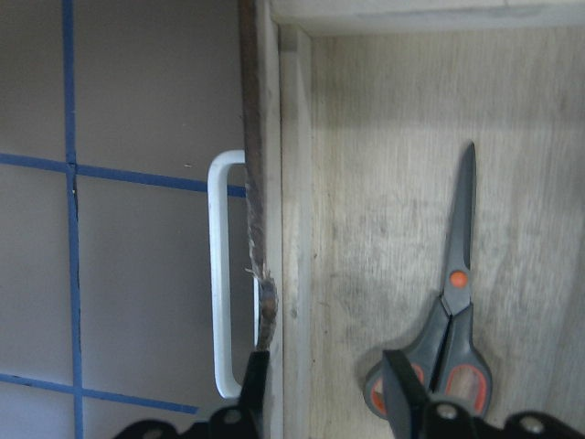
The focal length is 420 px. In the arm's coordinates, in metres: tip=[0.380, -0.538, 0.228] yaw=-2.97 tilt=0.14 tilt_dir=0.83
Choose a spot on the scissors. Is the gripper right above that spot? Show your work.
Scissors: at (448, 365)
Spot straight below the gripper: (334, 272)
Gap right in the image ≈ 0.072 m
Gap up in the image ≈ -0.057 m
Image right, in the arm's axes = (cos(yaw), sin(yaw)) = (cos(-2.97), sin(-2.97)) = (-0.985, -0.171)
Image up, in the arm's axes = (-sin(yaw), cos(yaw)) = (0.171, -0.985)
Move = gap right × image right + gap up × image up = 0.072 × (-0.985, -0.171) + (-0.057) × (0.171, -0.985) = (-0.081, 0.044) m
New position = tip + move = (0.380, -0.538) + (-0.081, 0.044) = (0.299, -0.494) m
Length of the move = √((-0.081)² + 0.044²) = 0.092 m
Lined up (within 0.02 m)? 0.092 ≥ 0.02, so no
